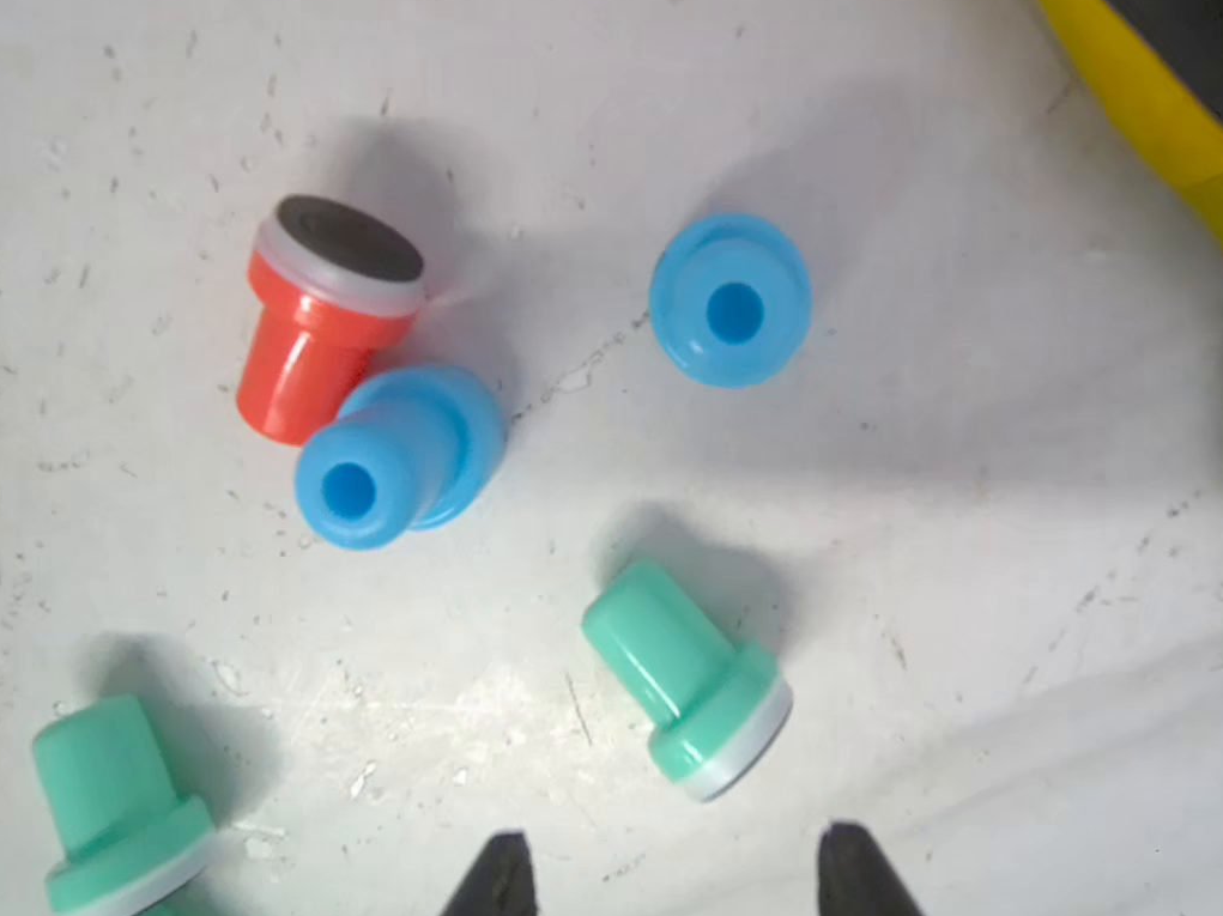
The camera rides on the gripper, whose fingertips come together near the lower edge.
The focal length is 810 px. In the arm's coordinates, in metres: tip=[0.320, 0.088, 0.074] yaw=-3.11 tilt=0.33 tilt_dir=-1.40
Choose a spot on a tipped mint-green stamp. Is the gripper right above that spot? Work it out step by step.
Tipped mint-green stamp: at (685, 679)
Where the gripper would land: (686, 711)
Offset right in the image ≈ 0.000 m
Offset up in the image ≈ 0.003 m
Image right, in the arm's axes = (cos(yaw), sin(yaw)) = (cos(-3.11), sin(-3.11)) = (-1.000, -0.032)
Image up, in the arm's axes = (-sin(yaw), cos(yaw)) = (0.032, -1.000)
Move = offset right * image right + offset up * image up = 0.000 * (-1.000, -0.032) + 0.003 * (0.032, -1.000) = (0.000, -0.003) m
Target = tip + move = (0.320, 0.088) + (0.000, -0.003) = (0.320, 0.085) m
Distance to move = sqrt(0.000^2 + (-0.003)^2) = 0.003 m
Lined up (within 0.02 m)? 0.003 < 0.02, so yes
